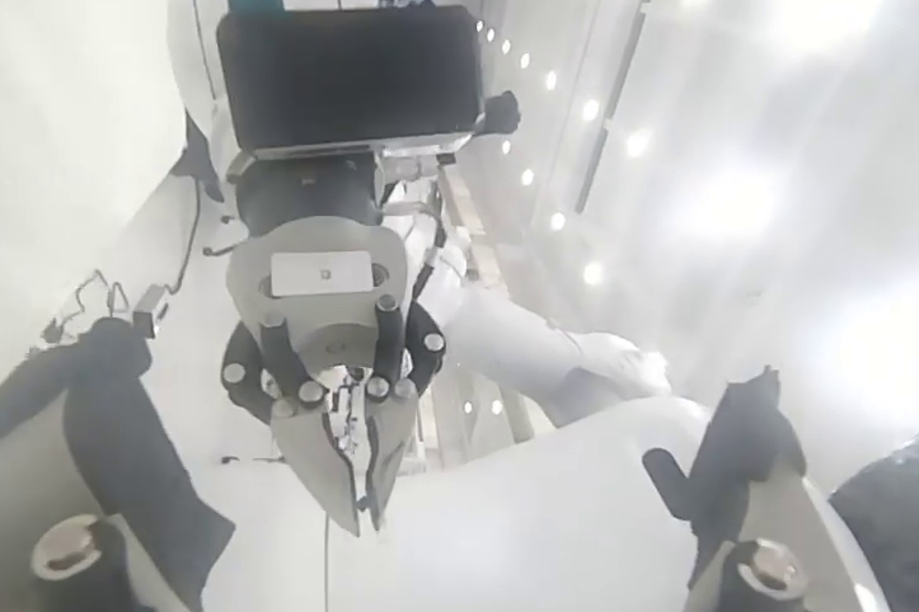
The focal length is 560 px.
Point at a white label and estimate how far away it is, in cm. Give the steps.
Position in the image: (292, 272)
Edge pixels: (269, 275), (372, 273)
Apparent span = sqrt((372 - 269)^2 + (275 - 273)^2) = 103 px
Real span: about 4.0 cm
Distance = focal length * real span / apparent span = 560 * 4.0 / 103 = 21.7 cm
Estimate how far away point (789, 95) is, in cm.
455.8
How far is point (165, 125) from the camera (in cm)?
64.6
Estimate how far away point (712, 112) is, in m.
5.104
